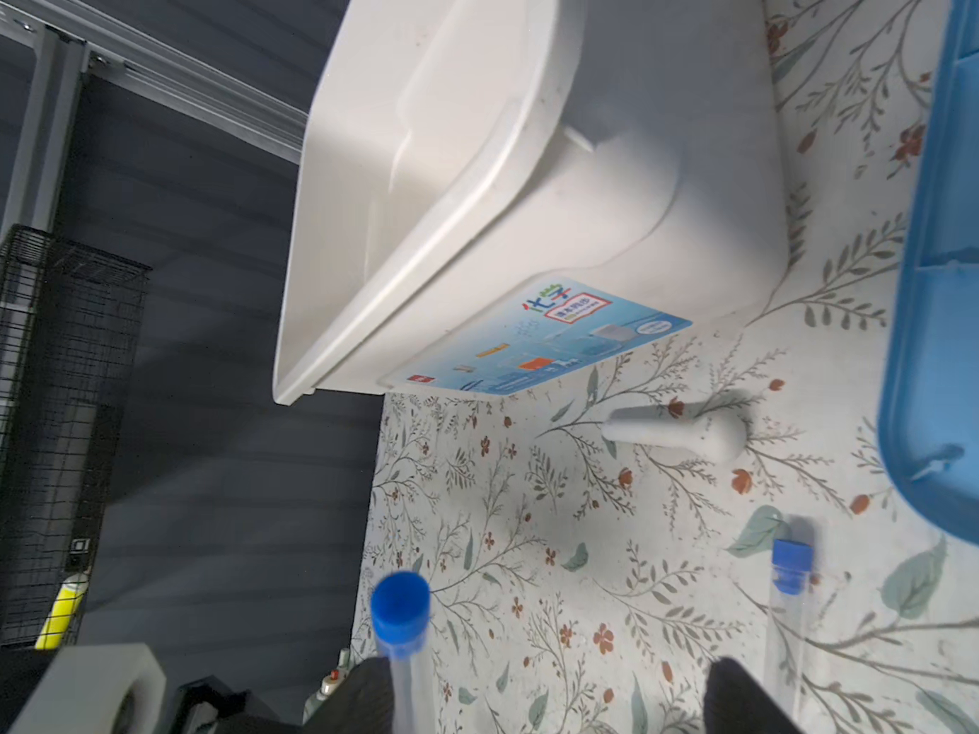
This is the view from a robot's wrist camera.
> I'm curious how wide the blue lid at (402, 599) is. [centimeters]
Just about 1.5 centimeters.
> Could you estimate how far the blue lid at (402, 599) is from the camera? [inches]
It's about 4.9 inches away.
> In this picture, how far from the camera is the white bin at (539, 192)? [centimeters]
14.1 centimeters.
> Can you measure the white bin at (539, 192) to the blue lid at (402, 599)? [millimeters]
Somewhere around 114 millimeters.
